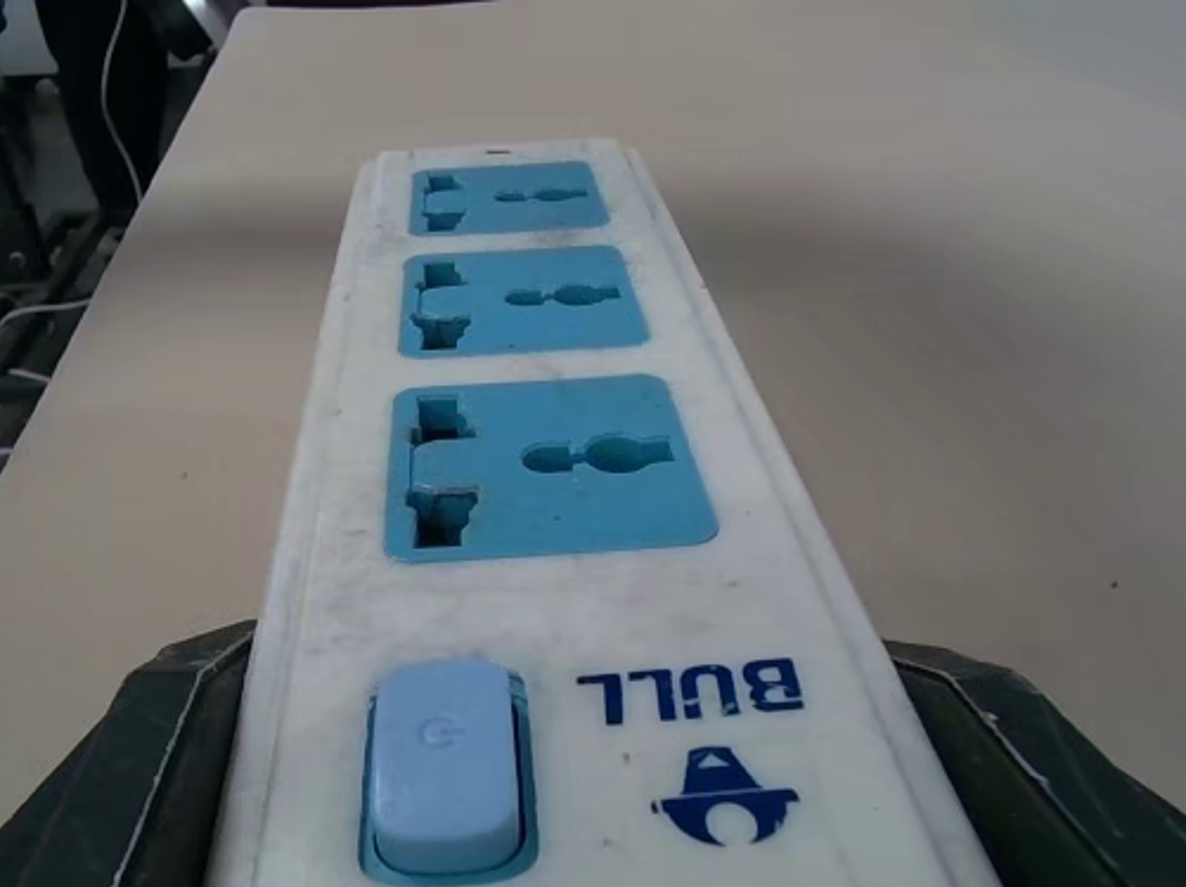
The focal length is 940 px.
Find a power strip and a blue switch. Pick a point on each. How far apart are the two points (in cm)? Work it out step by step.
Power strip: at (566, 627), depth ≈ 7.9 cm
Blue switch: at (439, 793), depth ≈ 6.5 cm
Difference in the image plane ≈ 1.5 cm
Depth difference = 7.9 − 6.5 = 1.4 cm
Total distance = √(difference in the image plane² + depth difference²) = √(1.5² + 1.4²) = 2.1 cm
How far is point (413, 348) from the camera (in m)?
0.12
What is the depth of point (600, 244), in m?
0.14
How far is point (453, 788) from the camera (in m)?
0.07
